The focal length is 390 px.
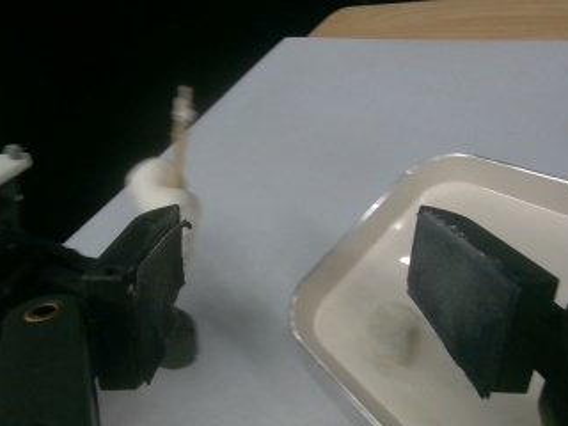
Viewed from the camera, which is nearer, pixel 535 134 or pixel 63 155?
pixel 535 134

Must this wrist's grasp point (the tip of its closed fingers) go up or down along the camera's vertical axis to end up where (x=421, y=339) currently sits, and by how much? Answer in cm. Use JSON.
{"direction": "down", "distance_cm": 5.8}

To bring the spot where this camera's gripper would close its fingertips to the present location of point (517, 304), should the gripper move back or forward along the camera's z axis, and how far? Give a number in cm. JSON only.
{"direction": "back", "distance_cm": 4.5}

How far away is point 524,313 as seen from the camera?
2.68 inches

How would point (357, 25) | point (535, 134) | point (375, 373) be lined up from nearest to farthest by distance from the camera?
point (375, 373), point (535, 134), point (357, 25)

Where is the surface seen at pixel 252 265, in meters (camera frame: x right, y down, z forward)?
(-0.024, 0.039, 0.289)

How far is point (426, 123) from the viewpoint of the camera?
0.299 m

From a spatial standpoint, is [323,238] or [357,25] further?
[357,25]

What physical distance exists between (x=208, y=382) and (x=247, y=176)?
18.9 centimetres

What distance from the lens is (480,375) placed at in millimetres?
77

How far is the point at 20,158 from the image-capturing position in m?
0.170

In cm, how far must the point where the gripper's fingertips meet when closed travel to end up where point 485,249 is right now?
5.2

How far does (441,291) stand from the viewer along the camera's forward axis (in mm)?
90

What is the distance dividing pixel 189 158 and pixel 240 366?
27.3cm

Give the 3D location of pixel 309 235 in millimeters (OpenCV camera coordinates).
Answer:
(18, 16, 282)

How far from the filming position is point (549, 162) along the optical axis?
232 mm

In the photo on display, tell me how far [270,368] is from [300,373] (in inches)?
0.80

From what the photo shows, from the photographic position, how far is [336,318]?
229mm

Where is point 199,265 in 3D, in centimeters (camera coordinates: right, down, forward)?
(-7.0, 4.3, 31.6)

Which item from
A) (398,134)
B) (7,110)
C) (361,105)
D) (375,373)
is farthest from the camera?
(7,110)

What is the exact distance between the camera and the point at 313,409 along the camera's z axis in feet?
0.665

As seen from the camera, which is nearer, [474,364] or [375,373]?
[474,364]

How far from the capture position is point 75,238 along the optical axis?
45.4 centimetres

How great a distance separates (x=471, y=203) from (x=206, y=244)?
0.204 meters

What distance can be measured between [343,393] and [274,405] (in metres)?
0.040

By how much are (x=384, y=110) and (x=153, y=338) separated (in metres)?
0.300

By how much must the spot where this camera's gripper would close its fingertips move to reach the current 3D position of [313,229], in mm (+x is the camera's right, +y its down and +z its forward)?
(19, 6, 171)
